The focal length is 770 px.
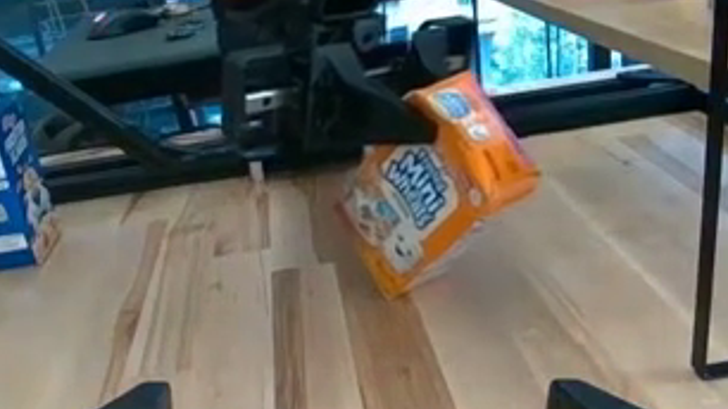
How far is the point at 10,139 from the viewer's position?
1.899 ft

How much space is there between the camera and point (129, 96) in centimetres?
108.9

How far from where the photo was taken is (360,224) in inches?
19.59

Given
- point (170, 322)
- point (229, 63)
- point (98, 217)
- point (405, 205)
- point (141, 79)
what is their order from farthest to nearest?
point (141, 79)
point (98, 217)
point (170, 322)
point (405, 205)
point (229, 63)

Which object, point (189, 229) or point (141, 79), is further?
point (141, 79)

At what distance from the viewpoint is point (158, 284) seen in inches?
21.25

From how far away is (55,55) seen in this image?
3.791ft

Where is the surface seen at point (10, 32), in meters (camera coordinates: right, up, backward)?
(-0.811, 0.395, -1.746)

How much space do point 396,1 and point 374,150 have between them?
717 mm

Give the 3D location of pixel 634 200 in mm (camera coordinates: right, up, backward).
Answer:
(195, 1, -584)

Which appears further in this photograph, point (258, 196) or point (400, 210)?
point (258, 196)

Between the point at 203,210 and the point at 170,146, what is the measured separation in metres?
0.103

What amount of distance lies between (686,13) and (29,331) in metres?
0.439

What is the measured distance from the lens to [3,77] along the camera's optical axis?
691 millimetres

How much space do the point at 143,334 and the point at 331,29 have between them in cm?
22.0

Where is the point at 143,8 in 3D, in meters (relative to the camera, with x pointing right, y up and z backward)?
(-0.408, 0.360, -1.433)

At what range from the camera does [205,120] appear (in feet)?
3.669

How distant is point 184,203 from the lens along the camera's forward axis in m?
0.690

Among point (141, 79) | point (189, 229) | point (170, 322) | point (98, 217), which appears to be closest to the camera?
point (170, 322)

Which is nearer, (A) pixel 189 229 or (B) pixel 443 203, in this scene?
(B) pixel 443 203

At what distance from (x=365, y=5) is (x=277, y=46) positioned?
7.0cm

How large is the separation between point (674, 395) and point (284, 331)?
0.215 m

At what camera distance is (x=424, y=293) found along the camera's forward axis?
48.4 cm
